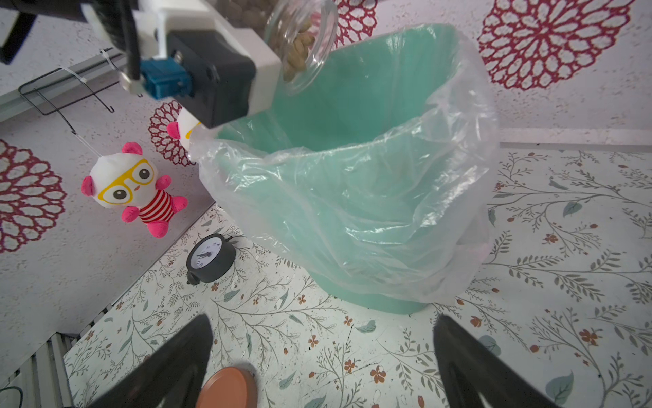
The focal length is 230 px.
Prompt: Should the hand be moved left or right to match up with the brown lid?
Response: Left.

Prompt: Give me the side offset to the black alarm clock, measured from the fingertips.
Response: 22.9 centimetres left.

Prompt: Work out how far the black alarm clock is from the camera's viewpoint.
Response: About 46.0 centimetres.

Prompt: What advance is still needed to bring the fingertips level with the brown lid?
Response: About 9.8 centimetres.

